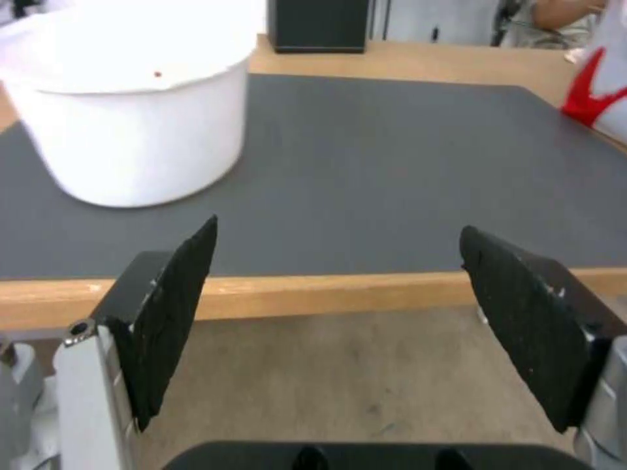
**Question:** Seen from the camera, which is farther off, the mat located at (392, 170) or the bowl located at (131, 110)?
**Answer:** The mat

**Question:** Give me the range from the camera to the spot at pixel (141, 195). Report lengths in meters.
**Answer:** 0.277 meters

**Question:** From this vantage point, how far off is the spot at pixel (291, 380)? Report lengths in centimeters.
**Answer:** 105.0 centimeters

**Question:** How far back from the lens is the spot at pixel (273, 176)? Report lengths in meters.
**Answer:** 0.337 meters

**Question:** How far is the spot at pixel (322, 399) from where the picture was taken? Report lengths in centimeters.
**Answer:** 101.1 centimeters

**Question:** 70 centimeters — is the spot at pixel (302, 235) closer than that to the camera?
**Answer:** Yes

